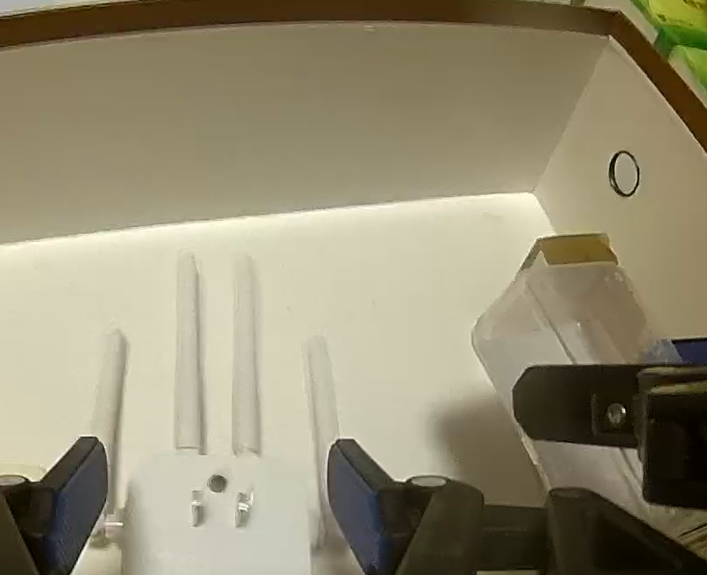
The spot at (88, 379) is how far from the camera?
Approximately 23.7 cm.
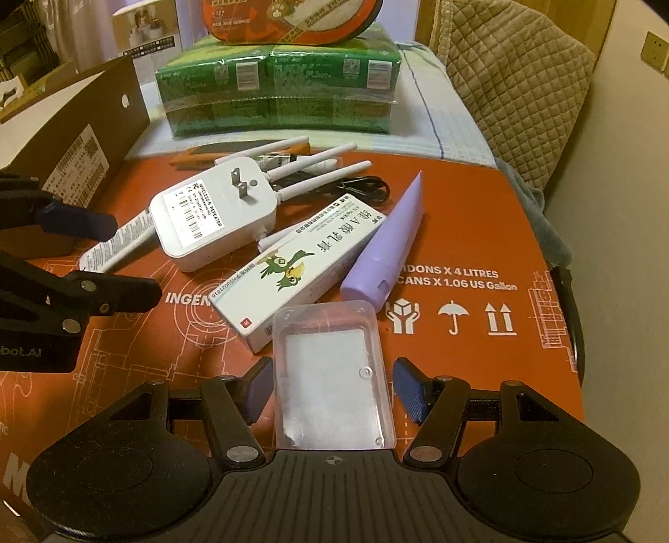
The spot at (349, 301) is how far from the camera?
Approximately 18.5 cm.
